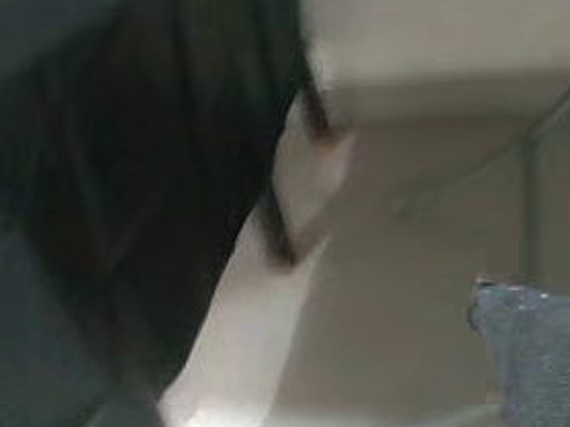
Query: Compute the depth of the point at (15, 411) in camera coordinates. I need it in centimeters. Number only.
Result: 51.5
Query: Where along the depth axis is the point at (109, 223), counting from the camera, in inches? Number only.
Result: 24.2
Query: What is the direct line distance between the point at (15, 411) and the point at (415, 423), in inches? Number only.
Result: 20.3
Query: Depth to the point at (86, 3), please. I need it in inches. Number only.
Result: 14.7
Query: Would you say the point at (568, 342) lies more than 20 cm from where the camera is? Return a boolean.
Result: False
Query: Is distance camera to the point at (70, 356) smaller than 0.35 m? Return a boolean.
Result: False
